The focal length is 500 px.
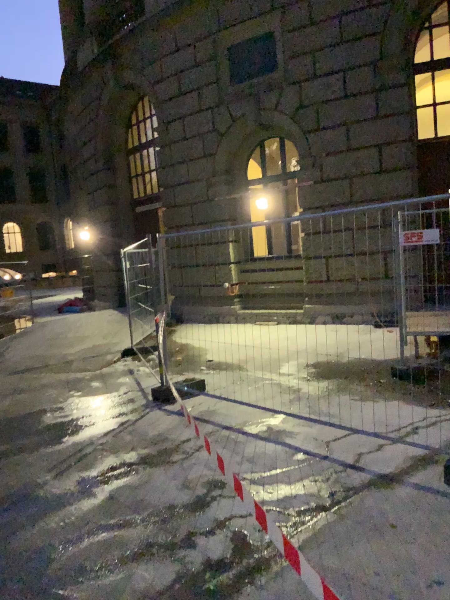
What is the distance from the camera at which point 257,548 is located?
2791 millimetres

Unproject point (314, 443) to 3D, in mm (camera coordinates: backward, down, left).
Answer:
(-4230, 1270, -765)

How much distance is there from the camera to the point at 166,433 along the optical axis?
466cm

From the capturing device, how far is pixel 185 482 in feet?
12.0

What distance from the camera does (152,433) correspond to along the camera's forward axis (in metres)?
4.68

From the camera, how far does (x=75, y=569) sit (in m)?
2.70

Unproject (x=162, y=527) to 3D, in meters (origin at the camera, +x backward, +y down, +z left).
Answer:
(-3.08, 1.44, 0.38)

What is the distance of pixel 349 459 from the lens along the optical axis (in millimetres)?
3863

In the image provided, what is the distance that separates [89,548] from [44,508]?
2.17 feet

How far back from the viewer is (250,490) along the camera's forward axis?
3.46 meters

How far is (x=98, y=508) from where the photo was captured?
132 inches

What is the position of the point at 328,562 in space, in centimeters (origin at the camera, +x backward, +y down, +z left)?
(-257, 139, -54)

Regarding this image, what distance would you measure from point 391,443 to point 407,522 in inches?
49.5

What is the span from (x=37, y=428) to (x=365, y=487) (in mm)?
3233

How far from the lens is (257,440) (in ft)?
14.3
